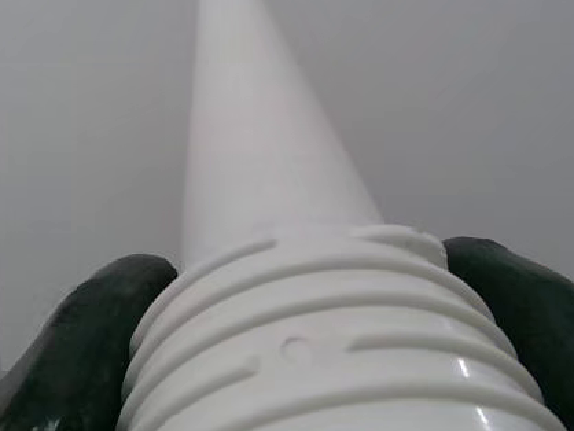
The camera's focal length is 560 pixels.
Compute the norm of the vector from the spot at pixel (217, 84) to the spot at pixel (70, 361). [inches] Leave out the unit.
Answer: 2.7
In this picture, how far from the camera is the spot at pixel (499, 275) (inches)? Leave out the unit.
Answer: 3.1
In three-dimensional space, how far apart are the spot at pixel (256, 221) and the spot at pixel (471, 246) (inches)? Leave out the unit.
Answer: 1.3
Tell me how far into the scene the spot at pixel (99, 393) sits, measured from the camera. [inches] Leave out the unit.
Answer: 2.5
